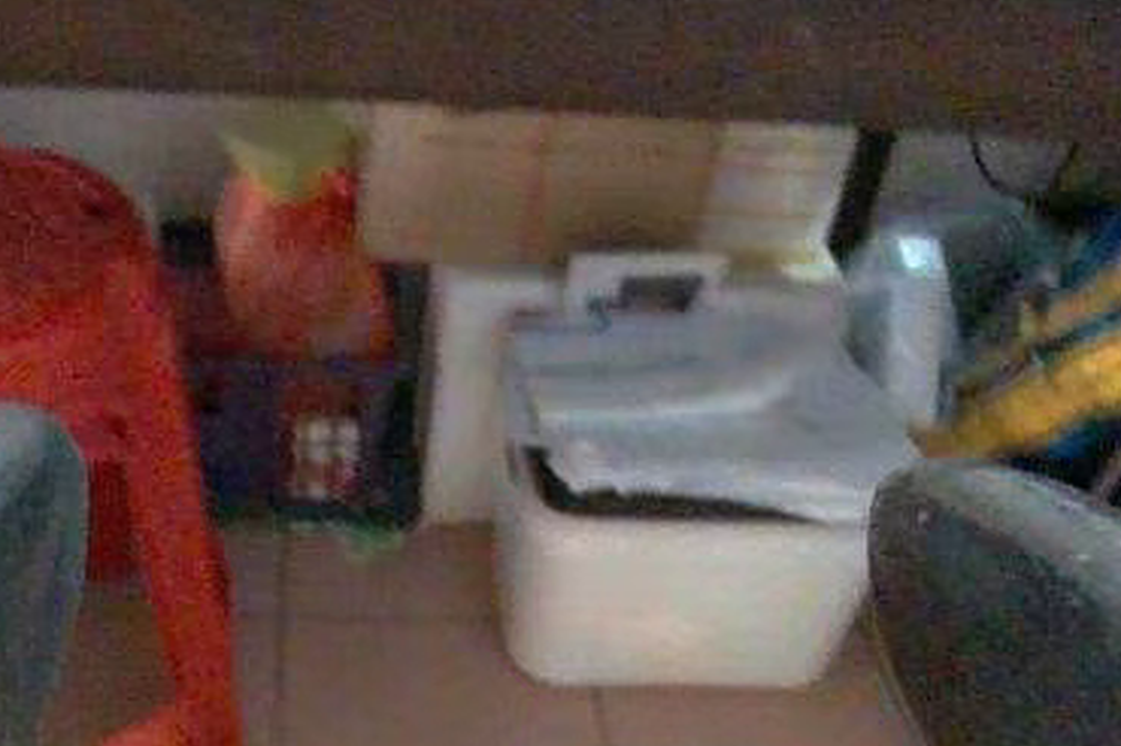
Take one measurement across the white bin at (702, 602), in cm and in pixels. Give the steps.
Actual size ≈ 30.2 cm
Opposite edges: (499, 557), (845, 635)
Apparent size = √((845 - 499)² + (635 - 557)²) = 355 px
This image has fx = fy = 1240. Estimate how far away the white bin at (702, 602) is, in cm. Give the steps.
Depth = focal length × actual size / apparent size = 1240 × 30.2 / 355 = 105.5 cm
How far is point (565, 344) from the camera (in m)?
1.028
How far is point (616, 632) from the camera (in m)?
1.045
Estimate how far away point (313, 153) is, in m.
1.042
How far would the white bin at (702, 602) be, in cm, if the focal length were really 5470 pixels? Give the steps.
Depth = focal length × actual size / apparent size = 5470 × 30.2 / 355 = 465.3 cm
